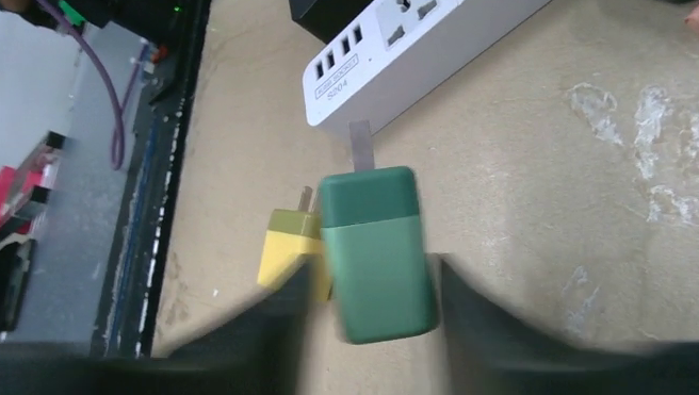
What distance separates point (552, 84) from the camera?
189 mm.
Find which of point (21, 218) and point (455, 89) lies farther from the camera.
Point (21, 218).
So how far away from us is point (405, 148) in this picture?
242 mm.
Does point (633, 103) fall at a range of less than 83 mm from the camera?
No.
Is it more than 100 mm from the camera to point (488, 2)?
Yes.
